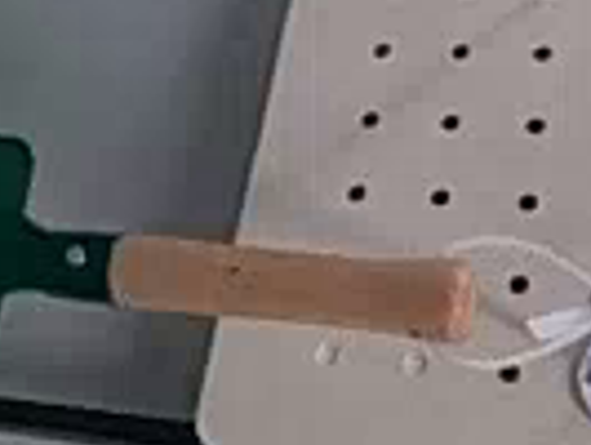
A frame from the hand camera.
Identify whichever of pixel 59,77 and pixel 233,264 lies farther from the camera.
Pixel 59,77.
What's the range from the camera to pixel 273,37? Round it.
~41 centimetres.
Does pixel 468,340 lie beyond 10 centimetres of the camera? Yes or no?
Yes.
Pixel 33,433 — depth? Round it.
~34 centimetres.
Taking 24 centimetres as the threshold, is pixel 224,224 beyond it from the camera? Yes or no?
Yes.
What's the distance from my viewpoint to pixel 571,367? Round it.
~29 centimetres.
